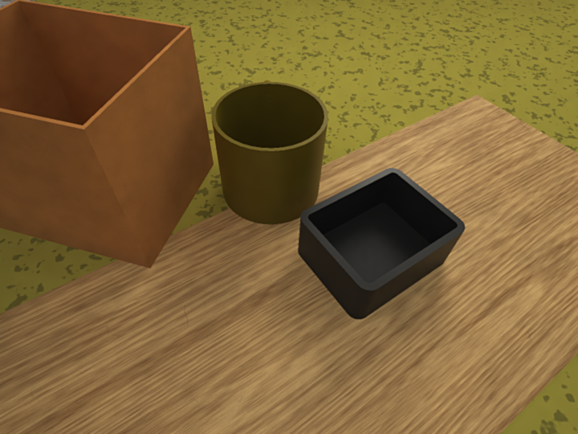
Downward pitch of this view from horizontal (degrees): 50
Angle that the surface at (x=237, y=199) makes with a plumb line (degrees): 0
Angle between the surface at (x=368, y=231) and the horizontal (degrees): 0
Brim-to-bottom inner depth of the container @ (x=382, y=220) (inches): 1.5
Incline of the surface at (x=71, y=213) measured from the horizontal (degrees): 90
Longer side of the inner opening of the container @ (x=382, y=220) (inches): 3.5
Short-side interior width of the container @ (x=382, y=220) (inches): 2.6
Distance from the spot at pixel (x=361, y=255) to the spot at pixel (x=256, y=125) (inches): 5.9
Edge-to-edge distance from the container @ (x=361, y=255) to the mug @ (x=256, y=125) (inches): 0.9
